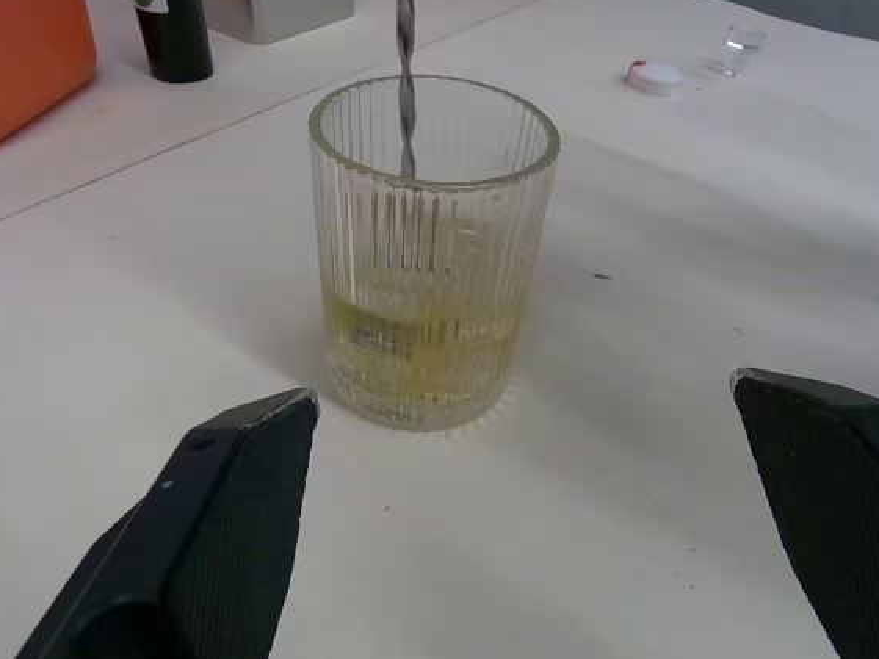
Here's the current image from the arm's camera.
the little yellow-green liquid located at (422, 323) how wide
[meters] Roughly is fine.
0.06
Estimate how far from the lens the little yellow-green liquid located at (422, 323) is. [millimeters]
179
